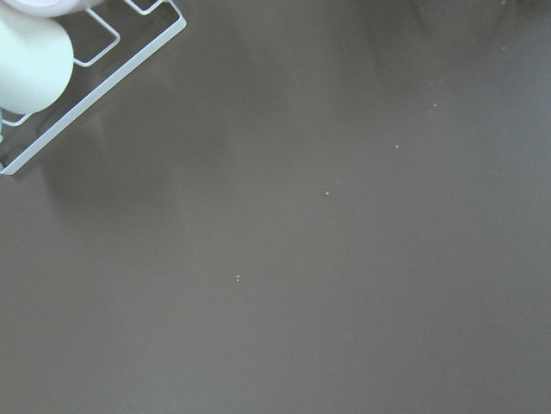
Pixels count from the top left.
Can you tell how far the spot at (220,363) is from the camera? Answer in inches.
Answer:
About 14.4 in.
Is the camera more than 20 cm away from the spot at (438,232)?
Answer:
Yep.
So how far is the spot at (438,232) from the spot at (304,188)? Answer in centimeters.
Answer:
About 12.3 cm.
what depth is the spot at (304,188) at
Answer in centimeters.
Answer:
About 36.0 cm.
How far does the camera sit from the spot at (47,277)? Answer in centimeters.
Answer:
About 38.0 cm.
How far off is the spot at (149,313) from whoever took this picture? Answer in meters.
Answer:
About 0.371 m.
